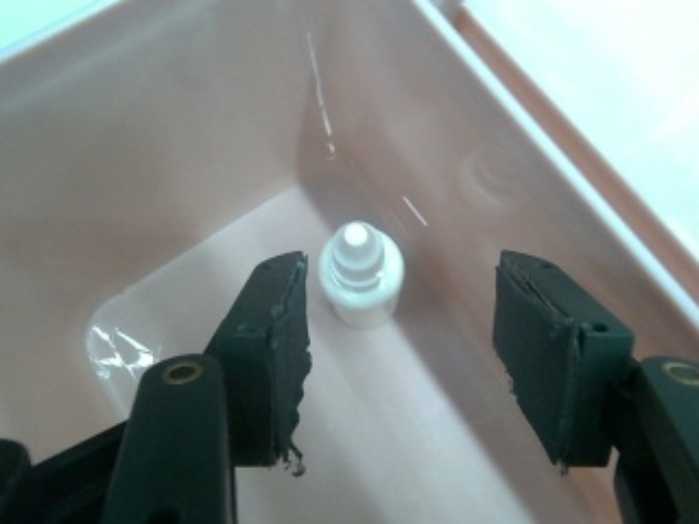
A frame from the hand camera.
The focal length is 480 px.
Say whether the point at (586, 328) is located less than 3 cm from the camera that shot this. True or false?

False

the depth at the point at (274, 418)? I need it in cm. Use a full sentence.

Seen from the camera, the point at (274, 418) lies at a depth of 7.6 cm.

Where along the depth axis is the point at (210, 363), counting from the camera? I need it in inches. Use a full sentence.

The point at (210, 363) has a depth from the camera of 2.8 in.

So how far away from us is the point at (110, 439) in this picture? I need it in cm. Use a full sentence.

From the viewpoint of this photo, the point at (110, 439) is 6.5 cm away.

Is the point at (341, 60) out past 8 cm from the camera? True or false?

True

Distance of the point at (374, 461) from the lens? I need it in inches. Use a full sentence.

The depth of the point at (374, 461) is 7.7 in.

